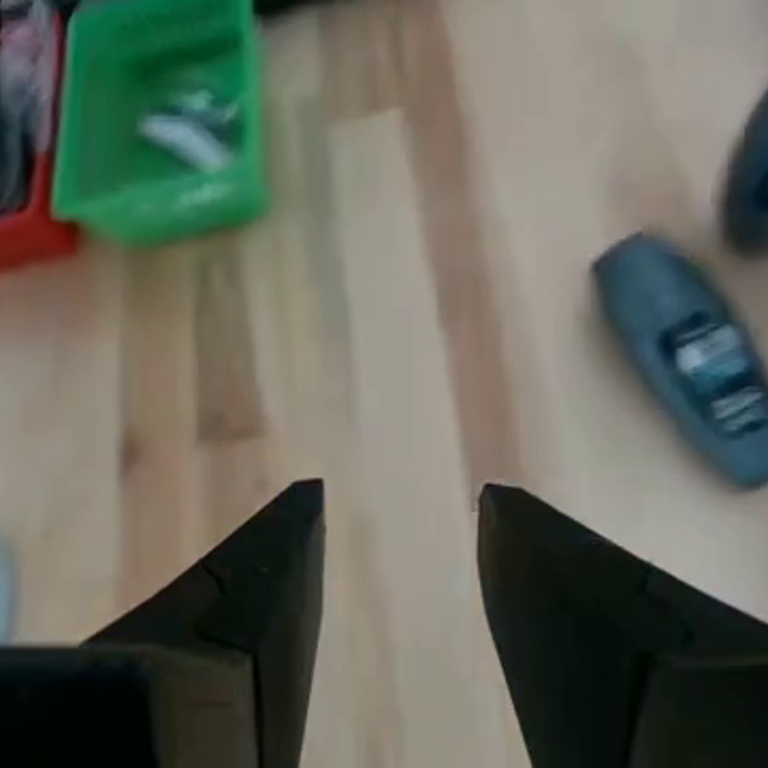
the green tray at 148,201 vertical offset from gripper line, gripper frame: up by 1.9cm
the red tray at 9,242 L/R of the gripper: left
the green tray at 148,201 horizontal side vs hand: left
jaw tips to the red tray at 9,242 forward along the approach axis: 30.2cm
